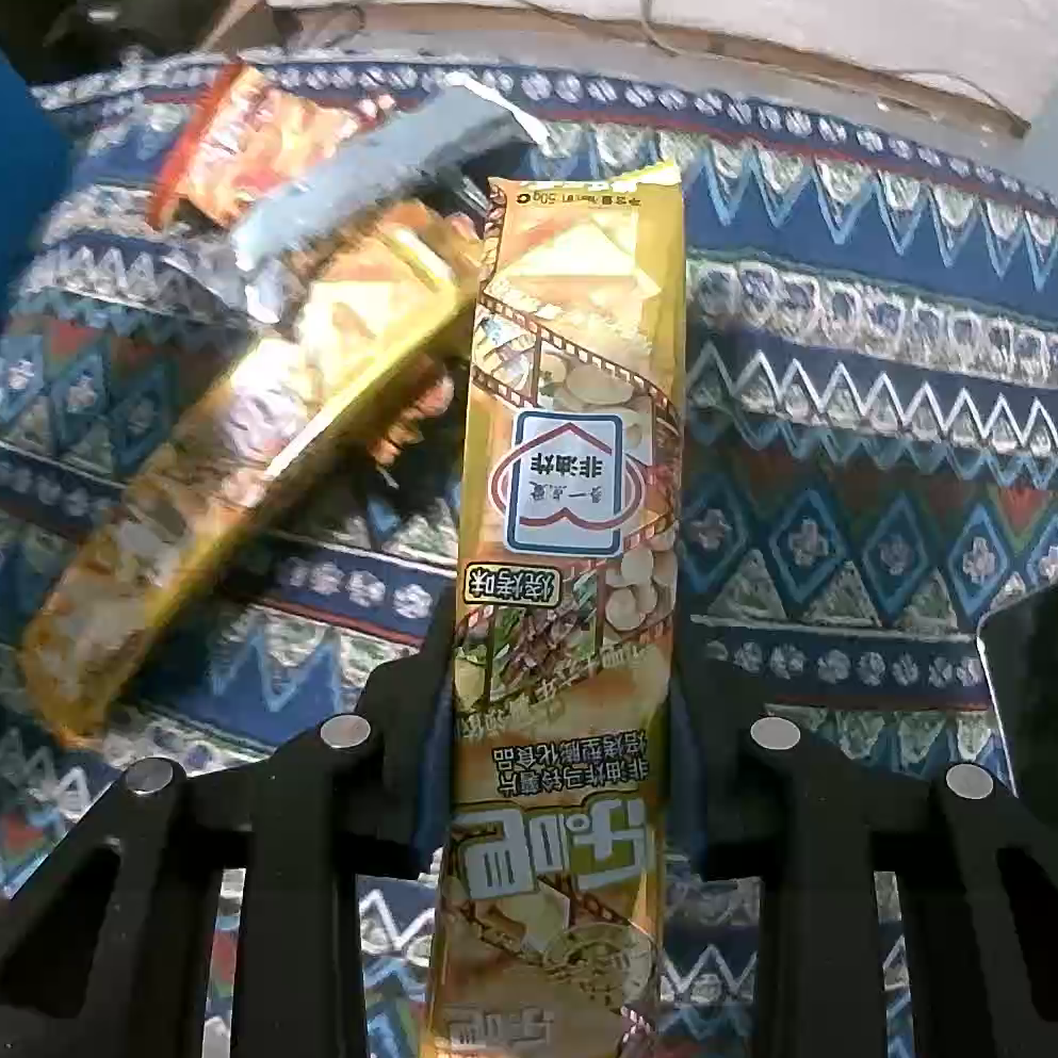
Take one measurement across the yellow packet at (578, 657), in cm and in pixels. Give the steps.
Real span: about 3.2 cm
Endpoints: (454, 649), (669, 663)
Apparent span = sqrt((669 - 454)^2 + (663 - 649)^2) = 215 px
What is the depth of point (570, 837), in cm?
8.3
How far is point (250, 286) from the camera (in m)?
0.162
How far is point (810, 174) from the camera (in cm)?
23.2
